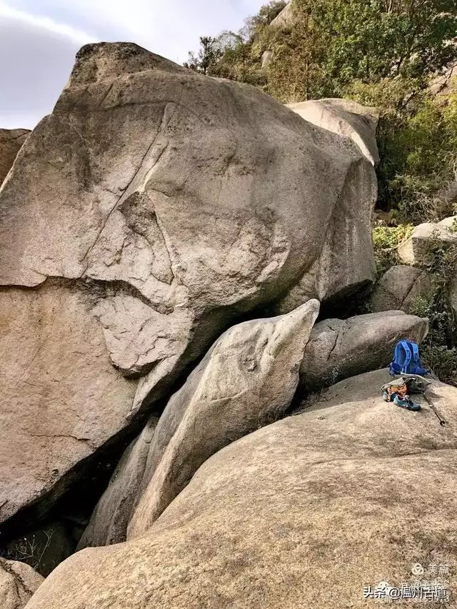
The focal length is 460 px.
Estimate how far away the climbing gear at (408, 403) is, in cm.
438.7
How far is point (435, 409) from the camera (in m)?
4.309
